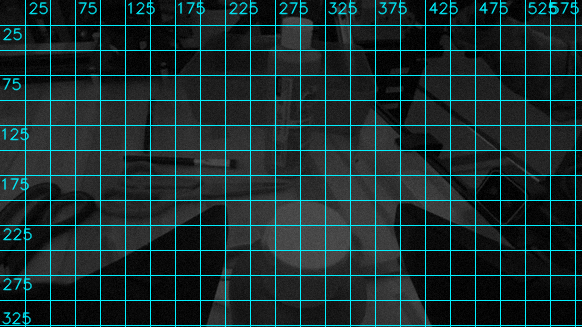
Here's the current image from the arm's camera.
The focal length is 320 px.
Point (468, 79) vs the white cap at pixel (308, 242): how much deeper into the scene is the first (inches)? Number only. 110.8
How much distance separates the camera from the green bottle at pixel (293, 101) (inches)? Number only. 12.1
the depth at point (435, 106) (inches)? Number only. 95.9
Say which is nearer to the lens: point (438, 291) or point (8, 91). point (438, 291)
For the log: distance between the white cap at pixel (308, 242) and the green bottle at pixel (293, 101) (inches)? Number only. 8.9
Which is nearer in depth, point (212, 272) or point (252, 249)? point (212, 272)
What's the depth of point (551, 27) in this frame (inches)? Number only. 162.2
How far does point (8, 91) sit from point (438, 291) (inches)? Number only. 24.9
